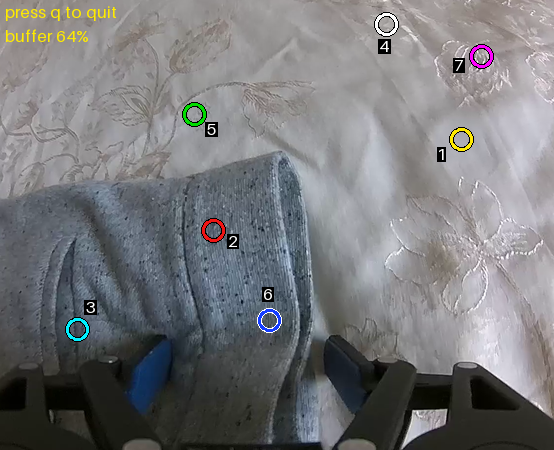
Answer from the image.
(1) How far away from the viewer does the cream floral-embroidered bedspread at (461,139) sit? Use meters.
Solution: 0.181 m
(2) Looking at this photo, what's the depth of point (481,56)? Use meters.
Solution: 0.201 m
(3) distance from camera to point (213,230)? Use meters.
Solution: 0.142 m
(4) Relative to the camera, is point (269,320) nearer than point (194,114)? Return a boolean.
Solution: True
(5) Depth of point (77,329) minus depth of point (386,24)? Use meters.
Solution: -0.085 m
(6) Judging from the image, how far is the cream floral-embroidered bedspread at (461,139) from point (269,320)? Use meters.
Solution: 0.142 m
